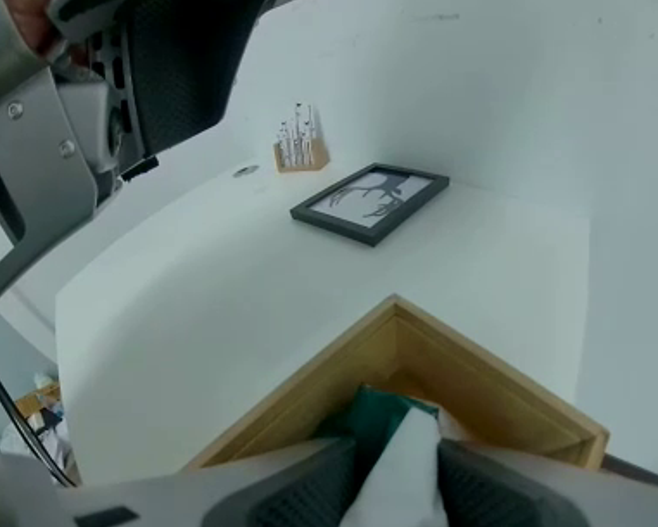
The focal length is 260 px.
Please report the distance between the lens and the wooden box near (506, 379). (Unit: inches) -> 3.3 in
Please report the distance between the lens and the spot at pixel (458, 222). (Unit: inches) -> 11.8 in
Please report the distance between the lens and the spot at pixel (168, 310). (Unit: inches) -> 12.2 in
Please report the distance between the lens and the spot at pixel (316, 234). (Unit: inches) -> 13.7 in
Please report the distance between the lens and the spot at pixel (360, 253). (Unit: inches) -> 11.7 in
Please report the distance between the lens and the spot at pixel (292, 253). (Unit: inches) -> 12.9 in
